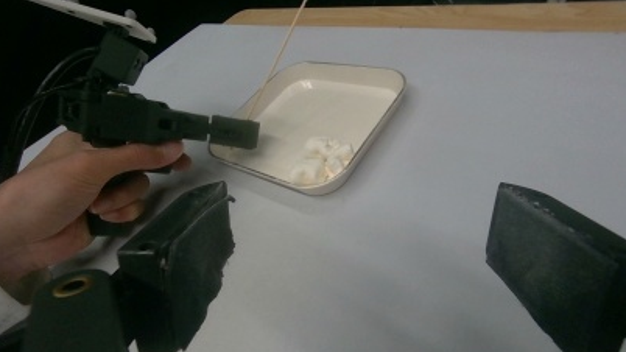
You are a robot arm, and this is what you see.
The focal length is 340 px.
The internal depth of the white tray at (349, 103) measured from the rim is 17 mm.
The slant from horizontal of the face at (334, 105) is 0 degrees.
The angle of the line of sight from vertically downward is 46 degrees.
